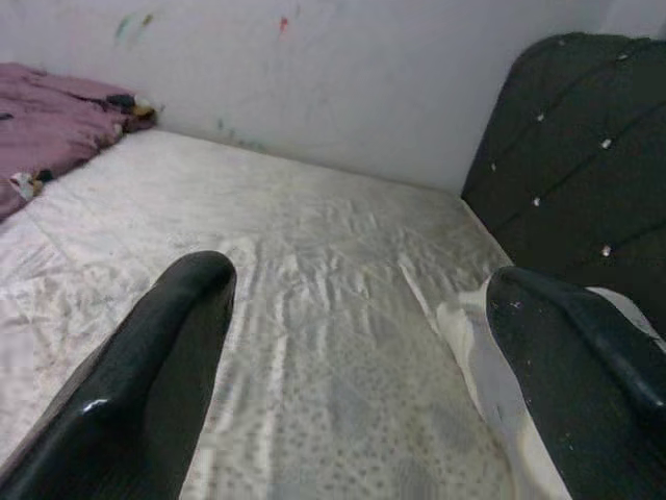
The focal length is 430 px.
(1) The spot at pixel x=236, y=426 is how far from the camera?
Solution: I'd estimate 0.492 meters.
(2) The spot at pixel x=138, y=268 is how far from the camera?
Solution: I'd estimate 0.701 meters.
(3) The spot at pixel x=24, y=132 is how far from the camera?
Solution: I'd estimate 0.960 meters.
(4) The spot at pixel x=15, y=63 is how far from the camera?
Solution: I'd estimate 1.213 meters.
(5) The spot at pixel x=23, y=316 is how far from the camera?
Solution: I'd estimate 0.557 meters.
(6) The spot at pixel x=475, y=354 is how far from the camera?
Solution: I'd estimate 0.630 meters.
